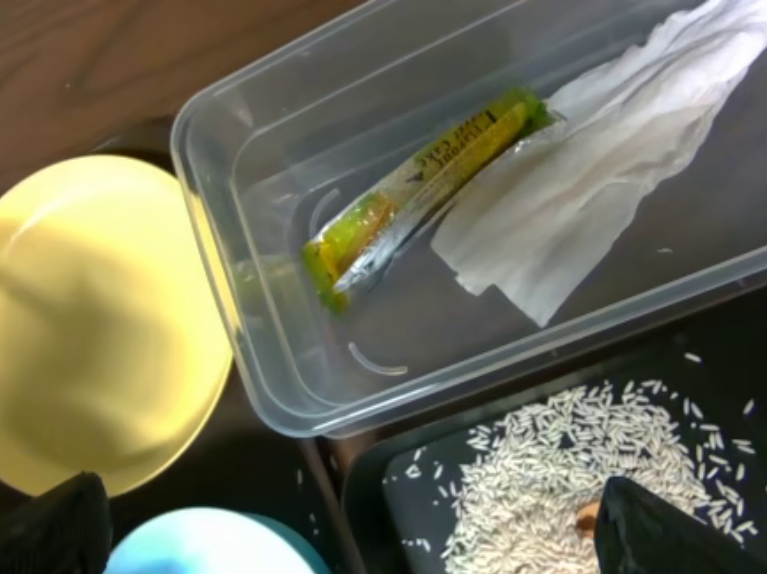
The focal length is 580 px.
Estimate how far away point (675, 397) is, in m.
0.248
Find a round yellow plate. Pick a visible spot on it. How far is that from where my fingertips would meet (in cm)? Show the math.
Where the fingertips would meet: pixel (344, 527), depth ≈ 9.5 cm
Round yellow plate: pixel (85, 355), depth ≈ 32.2 cm
Ahead = object depth - fingertip depth = 32.2 - 9.5 = 22.7 cm
Right of the fingertips ≈ -14.6 cm
Down from the fingertips ≈ -1.3 cm
Straight-line distance = √(ahead² + right² + down²) = √(22.7² + (-14.6)² + (-1.3)²) = 27.0 cm
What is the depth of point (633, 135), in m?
0.251
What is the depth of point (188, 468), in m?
0.300
